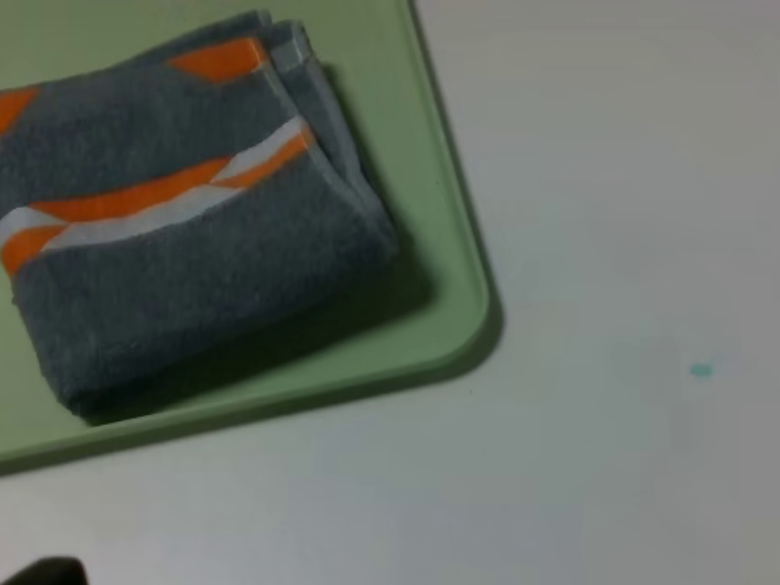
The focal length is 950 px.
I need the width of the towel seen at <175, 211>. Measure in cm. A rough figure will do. I'd estimate 17 cm.
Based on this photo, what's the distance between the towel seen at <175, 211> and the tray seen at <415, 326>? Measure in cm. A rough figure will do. That's roughly 12 cm.
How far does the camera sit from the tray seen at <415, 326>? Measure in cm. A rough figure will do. 43 cm from the camera.
